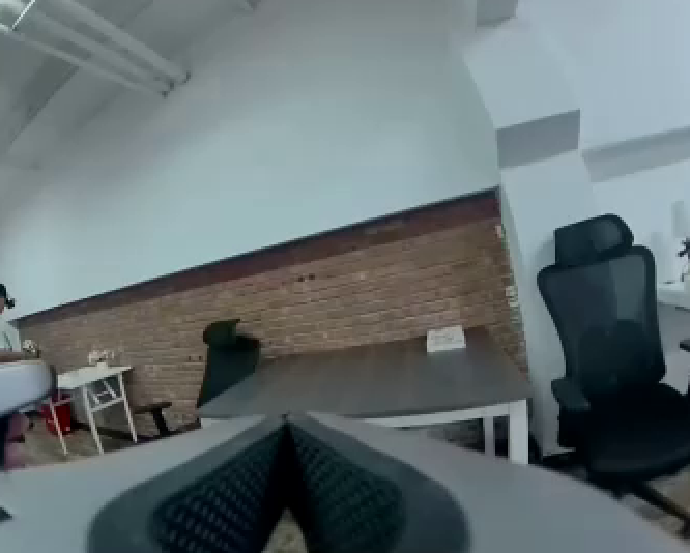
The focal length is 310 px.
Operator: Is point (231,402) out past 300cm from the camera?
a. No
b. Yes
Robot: a
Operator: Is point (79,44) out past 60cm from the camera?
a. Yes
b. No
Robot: a
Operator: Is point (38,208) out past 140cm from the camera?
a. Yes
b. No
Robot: a
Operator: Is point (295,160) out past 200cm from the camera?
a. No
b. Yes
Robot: a
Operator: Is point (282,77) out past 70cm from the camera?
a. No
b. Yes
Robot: b
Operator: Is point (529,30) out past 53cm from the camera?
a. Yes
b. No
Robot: a
